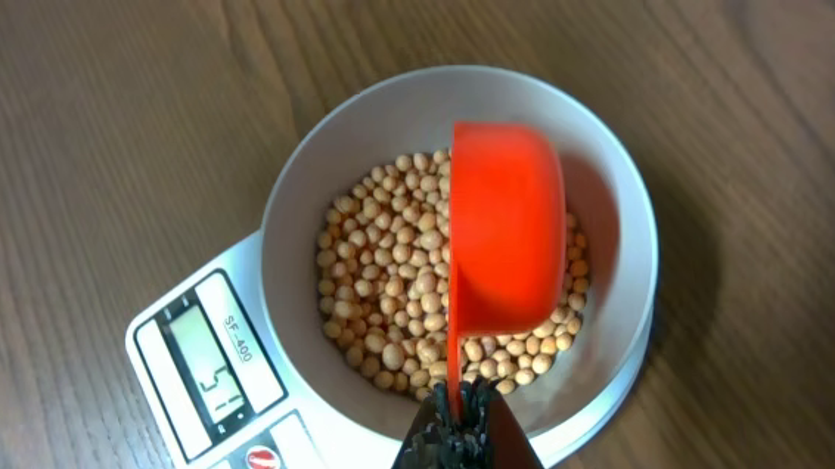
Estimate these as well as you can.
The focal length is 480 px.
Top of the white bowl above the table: 0.085 metres
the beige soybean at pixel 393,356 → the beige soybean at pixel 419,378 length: 0.012 metres
